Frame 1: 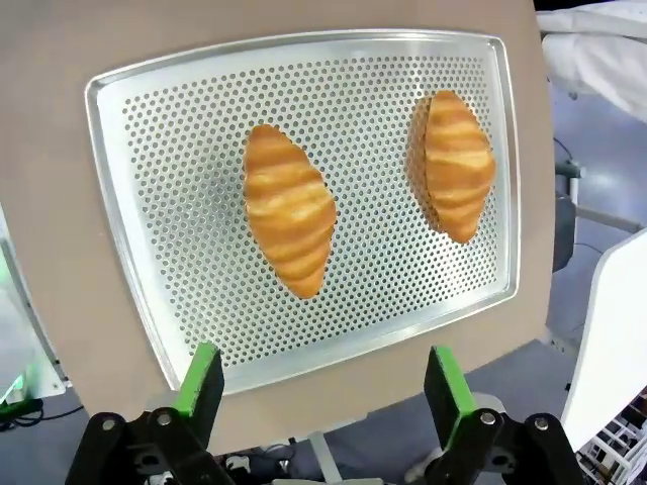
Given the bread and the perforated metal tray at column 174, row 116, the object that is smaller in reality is the bread.
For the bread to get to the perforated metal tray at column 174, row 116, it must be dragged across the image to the left.
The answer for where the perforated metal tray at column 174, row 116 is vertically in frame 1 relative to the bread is up.
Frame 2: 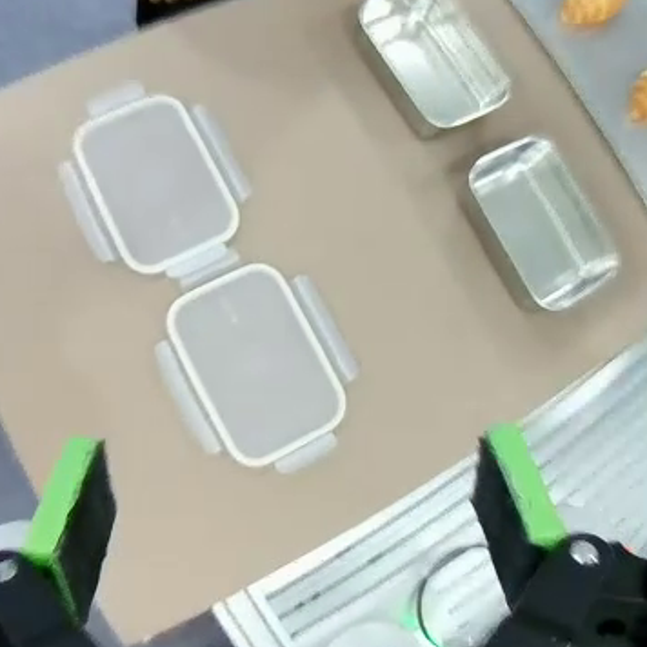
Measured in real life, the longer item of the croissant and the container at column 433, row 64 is the container.
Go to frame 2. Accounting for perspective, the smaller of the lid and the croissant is the croissant.
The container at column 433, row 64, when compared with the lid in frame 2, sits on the right.
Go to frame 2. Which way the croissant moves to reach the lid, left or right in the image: left.
